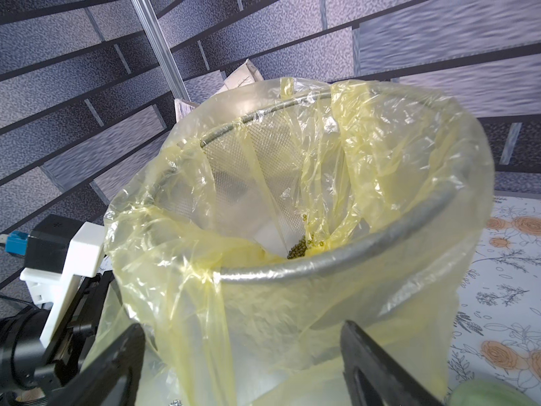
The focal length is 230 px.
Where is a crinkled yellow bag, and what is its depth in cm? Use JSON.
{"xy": [354, 165], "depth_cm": 23.1}
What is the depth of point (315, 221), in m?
0.303
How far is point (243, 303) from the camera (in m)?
0.113
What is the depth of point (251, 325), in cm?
11.7
